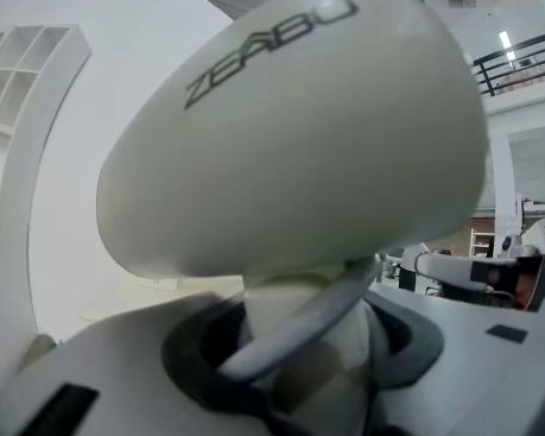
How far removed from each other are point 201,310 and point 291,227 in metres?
0.060

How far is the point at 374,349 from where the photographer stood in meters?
0.069

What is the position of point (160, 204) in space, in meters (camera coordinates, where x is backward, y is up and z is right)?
(-0.068, 0.004, -0.045)

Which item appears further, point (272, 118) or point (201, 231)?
point (201, 231)

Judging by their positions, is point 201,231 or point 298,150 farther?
point 201,231

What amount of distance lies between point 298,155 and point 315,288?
5.6 cm

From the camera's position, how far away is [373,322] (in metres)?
0.073

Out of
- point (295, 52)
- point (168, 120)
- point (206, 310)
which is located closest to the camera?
point (295, 52)

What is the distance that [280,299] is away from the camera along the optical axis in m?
0.077

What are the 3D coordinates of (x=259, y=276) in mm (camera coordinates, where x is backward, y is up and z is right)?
(-85, -27, -6)

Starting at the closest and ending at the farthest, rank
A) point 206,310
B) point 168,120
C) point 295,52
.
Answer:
point 295,52 → point 168,120 → point 206,310

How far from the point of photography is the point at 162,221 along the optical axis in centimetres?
7.1

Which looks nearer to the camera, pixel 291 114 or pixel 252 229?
pixel 291 114

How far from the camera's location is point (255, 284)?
8.5 centimetres

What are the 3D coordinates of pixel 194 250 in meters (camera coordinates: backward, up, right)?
(-0.074, -0.014, -0.032)

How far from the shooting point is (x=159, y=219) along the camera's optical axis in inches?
2.80

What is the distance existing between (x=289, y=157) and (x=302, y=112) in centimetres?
1.2

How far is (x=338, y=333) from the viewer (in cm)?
6.9

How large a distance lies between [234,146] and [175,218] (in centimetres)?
3.8

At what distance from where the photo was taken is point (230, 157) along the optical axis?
0.052m

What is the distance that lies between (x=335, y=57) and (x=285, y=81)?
0.015 metres

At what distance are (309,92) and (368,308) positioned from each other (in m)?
0.095

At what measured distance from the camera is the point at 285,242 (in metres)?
0.065
